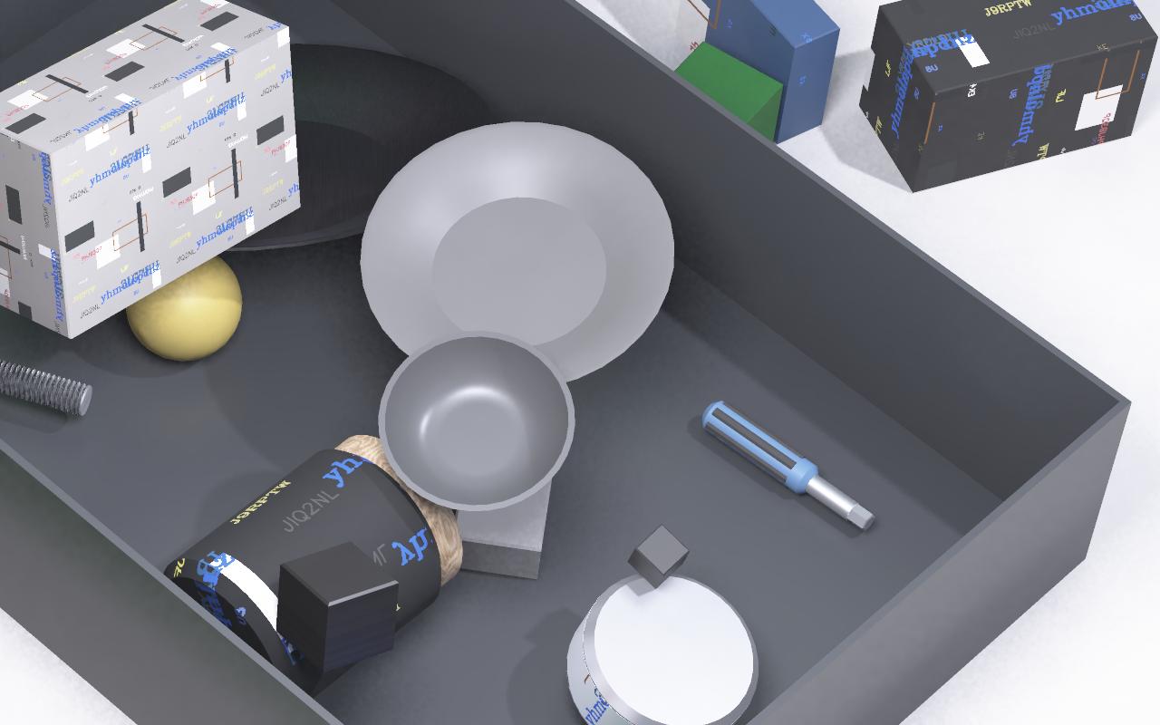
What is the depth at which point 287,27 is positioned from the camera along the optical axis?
204.2 centimetres

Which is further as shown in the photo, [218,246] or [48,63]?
[48,63]

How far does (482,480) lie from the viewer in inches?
78.76

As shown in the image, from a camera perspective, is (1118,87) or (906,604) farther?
(1118,87)

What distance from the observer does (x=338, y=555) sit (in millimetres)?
1930

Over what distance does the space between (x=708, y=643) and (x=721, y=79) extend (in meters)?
0.357

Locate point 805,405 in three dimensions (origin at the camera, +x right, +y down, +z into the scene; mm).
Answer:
(112, 21, 2157)

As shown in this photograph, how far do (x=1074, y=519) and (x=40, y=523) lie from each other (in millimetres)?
489

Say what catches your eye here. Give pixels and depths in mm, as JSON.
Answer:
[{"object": "box", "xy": [771, 49], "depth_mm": 2239}, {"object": "bowl", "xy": [476, 420], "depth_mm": 2013}]

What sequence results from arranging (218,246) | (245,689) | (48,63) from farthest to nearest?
1. (48,63)
2. (218,246)
3. (245,689)

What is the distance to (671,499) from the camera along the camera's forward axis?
2.110 meters

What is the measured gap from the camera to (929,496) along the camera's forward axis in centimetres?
212.7

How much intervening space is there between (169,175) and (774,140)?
393 millimetres

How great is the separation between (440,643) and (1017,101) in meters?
0.439

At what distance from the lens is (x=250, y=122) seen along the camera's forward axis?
6.710ft

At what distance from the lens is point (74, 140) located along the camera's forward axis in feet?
6.418

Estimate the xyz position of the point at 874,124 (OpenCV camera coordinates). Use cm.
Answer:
(15.5, -12.5, 228.4)

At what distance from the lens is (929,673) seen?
2.030 metres
